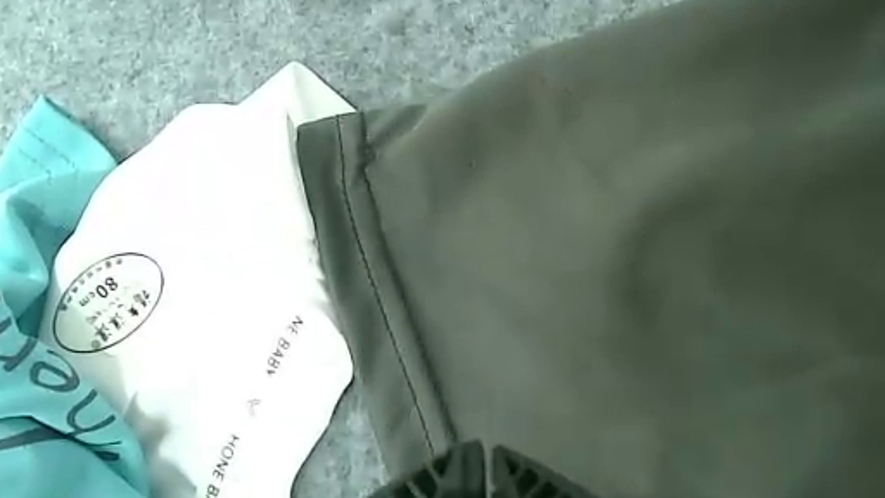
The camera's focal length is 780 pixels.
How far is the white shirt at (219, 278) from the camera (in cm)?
22.3
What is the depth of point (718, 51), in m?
0.206
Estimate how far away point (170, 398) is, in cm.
21.9
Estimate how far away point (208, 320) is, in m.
0.219
